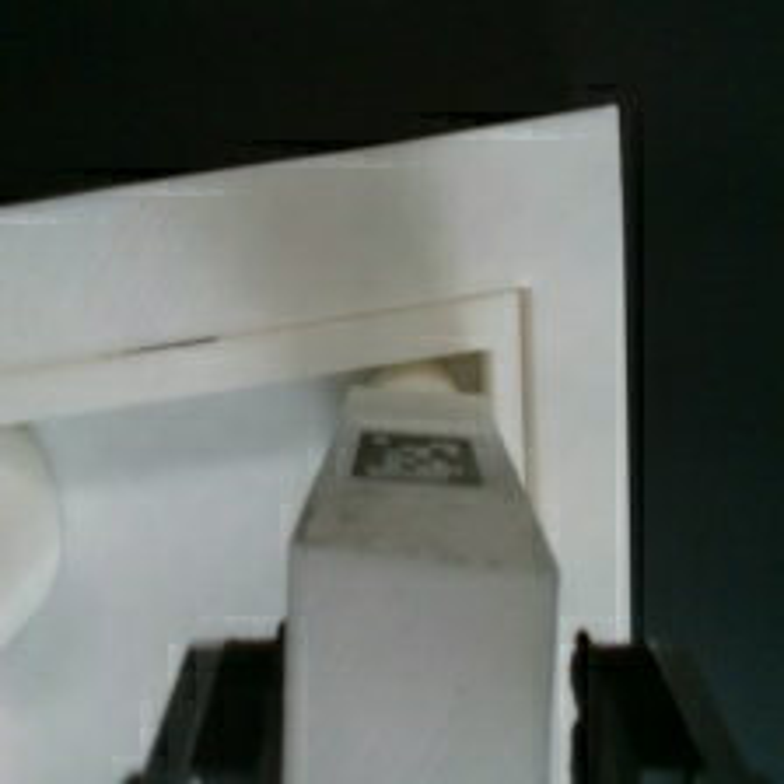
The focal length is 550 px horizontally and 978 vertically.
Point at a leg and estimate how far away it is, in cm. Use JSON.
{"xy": [421, 561], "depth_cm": 5.7}
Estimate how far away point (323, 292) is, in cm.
12.4
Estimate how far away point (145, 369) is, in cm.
12.5
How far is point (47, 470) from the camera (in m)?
0.151
